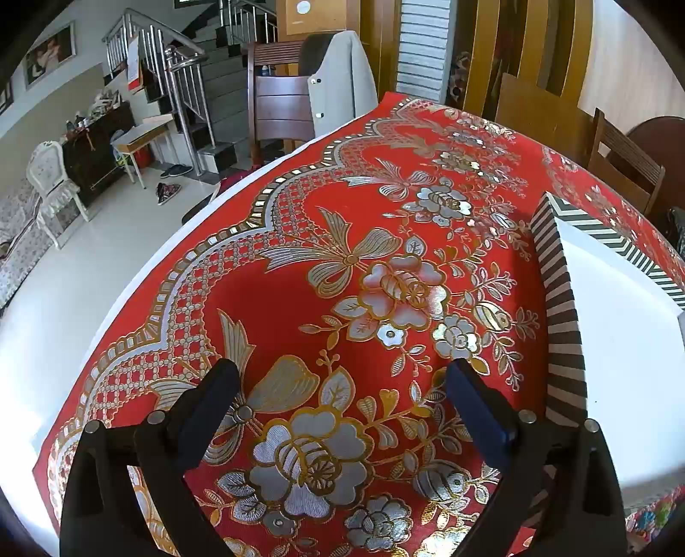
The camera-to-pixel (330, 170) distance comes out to 22.4 cm.
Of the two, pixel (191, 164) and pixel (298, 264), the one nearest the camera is pixel (298, 264).
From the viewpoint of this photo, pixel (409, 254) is 16.0 cm away.
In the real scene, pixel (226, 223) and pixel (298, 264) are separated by 7.4 cm, point to point.
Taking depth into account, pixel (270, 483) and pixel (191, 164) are 234.7 cm apart.
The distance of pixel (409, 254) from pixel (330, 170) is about 12.0 cm.
